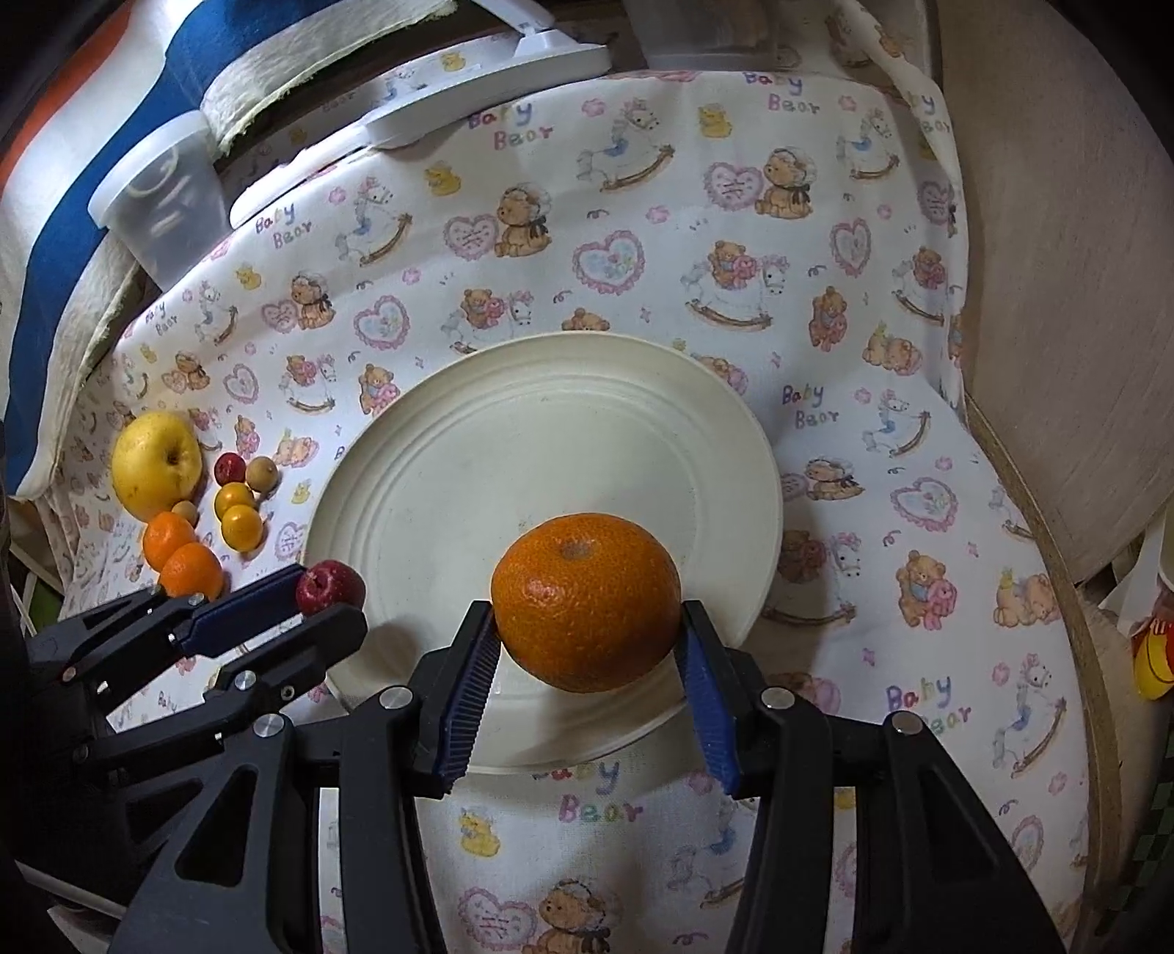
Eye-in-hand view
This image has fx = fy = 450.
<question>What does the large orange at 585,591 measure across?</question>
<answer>About 46 millimetres.</answer>
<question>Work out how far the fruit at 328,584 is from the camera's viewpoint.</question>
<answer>About 133 millimetres.</answer>
